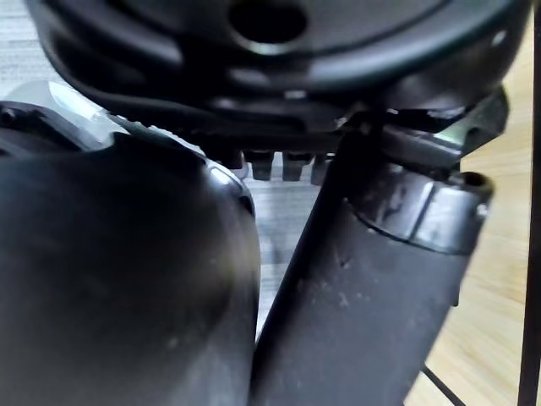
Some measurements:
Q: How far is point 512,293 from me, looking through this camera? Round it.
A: Somewhere near 24 cm.
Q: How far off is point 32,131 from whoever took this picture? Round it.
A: That's 7 cm.
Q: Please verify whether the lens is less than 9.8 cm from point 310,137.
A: yes
